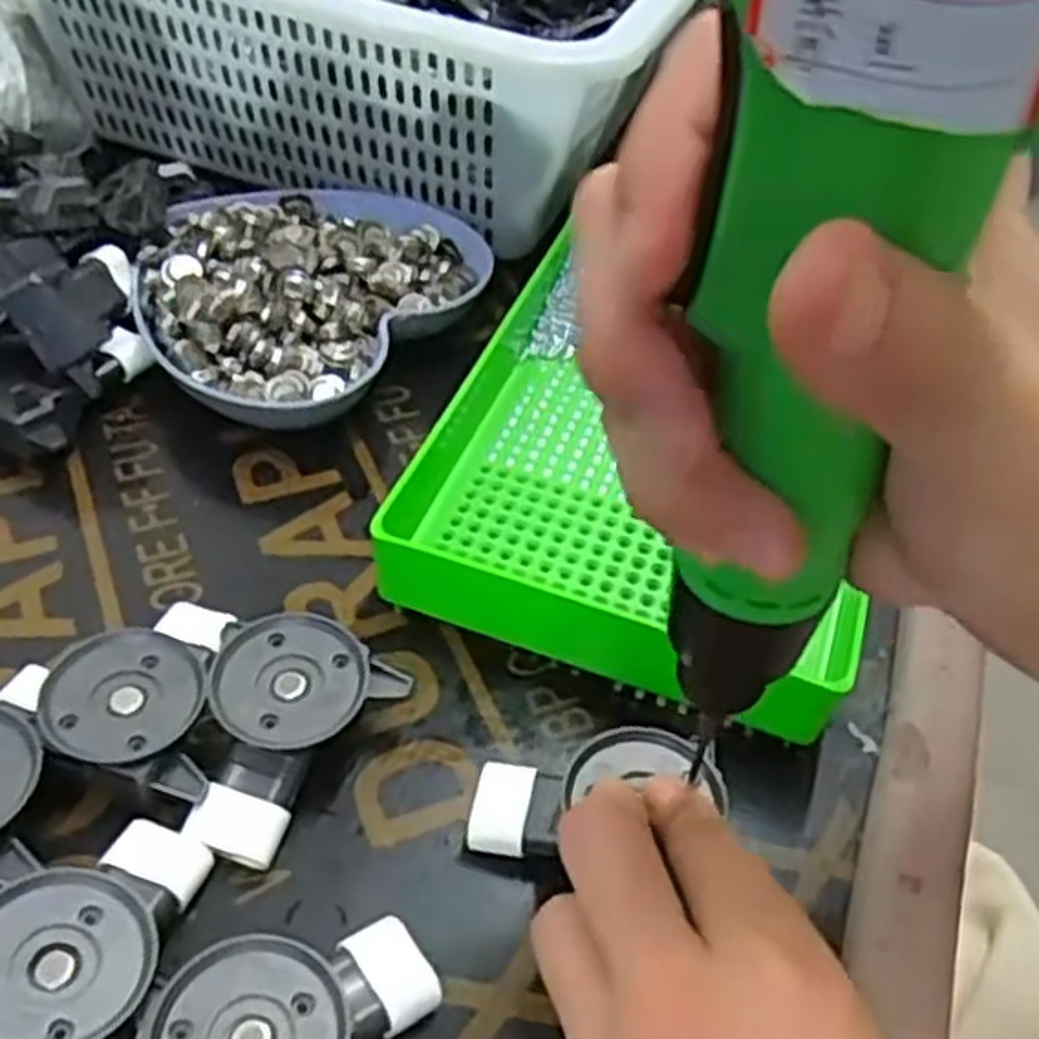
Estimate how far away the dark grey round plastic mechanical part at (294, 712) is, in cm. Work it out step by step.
Edges: (265, 615), (265, 871)
Actual span: about 7.2 cm
Span in pixels = 871 - 615 = 256 px
Focal length: about 1080 px
Distance = focal length * actual span / span in pixels = 1080 * 7.2 / 256 = 30.4 cm
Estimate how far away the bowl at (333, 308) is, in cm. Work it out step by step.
Edges: (131, 290), (484, 290)
Actual span: about 14.4 cm
Span in pixels = 484 - 131 = 353 px
Distance = focal length * actual span / span in pixels = 1080 * 14.4 / 353 = 44.1 cm
